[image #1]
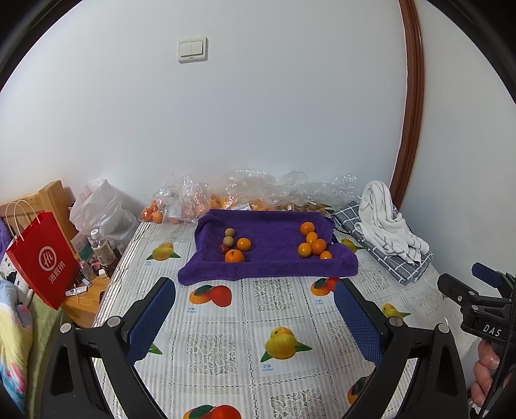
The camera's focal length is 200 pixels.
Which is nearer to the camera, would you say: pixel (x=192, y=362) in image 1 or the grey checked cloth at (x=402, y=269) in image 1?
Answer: pixel (x=192, y=362) in image 1
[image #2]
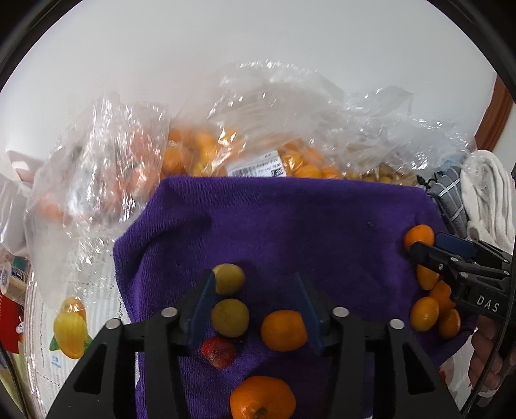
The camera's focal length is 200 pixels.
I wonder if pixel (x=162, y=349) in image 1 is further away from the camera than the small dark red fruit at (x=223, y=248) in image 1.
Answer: no
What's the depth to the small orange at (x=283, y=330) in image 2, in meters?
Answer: about 0.111 m
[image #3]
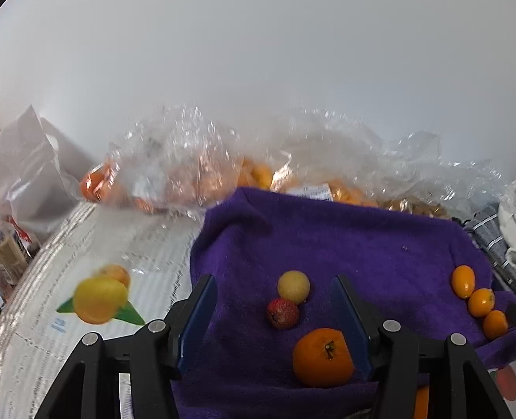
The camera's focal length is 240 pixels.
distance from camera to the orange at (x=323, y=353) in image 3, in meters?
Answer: about 0.116 m
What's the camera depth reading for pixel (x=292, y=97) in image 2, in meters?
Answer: about 0.177 m
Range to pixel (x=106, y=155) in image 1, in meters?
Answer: about 0.539 m
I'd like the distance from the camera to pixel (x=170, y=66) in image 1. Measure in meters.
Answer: about 0.415 m
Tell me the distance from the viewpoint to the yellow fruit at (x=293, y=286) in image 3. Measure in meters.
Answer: about 0.175 m
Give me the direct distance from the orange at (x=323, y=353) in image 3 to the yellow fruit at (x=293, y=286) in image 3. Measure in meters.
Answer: about 0.064 m
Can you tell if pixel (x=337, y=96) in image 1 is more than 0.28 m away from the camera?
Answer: yes
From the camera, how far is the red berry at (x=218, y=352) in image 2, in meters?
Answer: about 0.105 m
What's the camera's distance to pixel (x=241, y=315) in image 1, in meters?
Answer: about 0.329 m
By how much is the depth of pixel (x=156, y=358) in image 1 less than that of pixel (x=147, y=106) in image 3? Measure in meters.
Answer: 0.103 m
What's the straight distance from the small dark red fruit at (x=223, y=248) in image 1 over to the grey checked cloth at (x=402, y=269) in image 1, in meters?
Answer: about 0.449 m
